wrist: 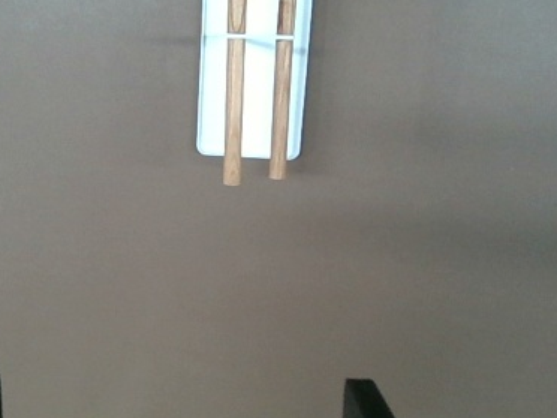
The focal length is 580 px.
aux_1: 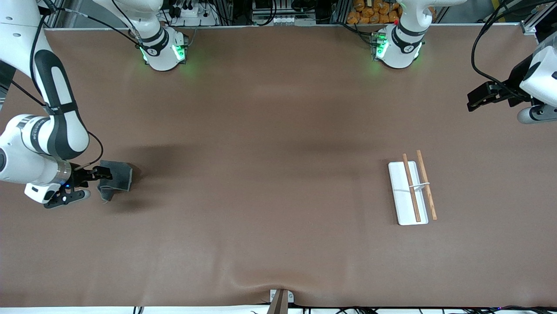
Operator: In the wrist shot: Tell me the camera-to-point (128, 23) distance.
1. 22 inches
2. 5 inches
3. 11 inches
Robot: 1.
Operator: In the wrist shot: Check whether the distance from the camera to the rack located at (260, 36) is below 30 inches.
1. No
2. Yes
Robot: 2.
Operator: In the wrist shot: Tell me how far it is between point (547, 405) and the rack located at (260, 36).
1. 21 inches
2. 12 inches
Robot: 1.
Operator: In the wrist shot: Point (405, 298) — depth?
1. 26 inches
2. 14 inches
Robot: 1.
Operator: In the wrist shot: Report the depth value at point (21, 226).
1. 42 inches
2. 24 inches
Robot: 2.
